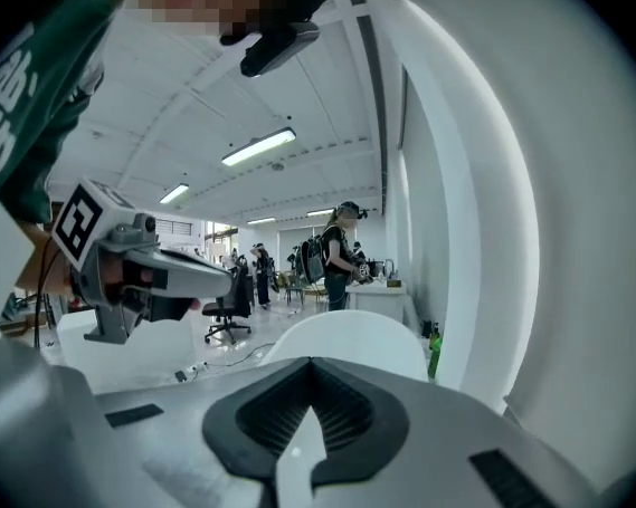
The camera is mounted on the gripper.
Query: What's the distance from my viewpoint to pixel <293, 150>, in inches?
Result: approximately 98.8 in
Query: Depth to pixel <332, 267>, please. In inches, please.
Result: approximately 56.6 in
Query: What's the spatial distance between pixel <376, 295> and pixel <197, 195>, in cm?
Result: approximately 437.2 cm
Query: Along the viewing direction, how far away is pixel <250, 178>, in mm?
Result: approximately 3014 mm
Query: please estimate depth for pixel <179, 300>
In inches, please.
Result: approximately 5.9 in
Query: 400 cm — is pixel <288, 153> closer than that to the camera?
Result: yep
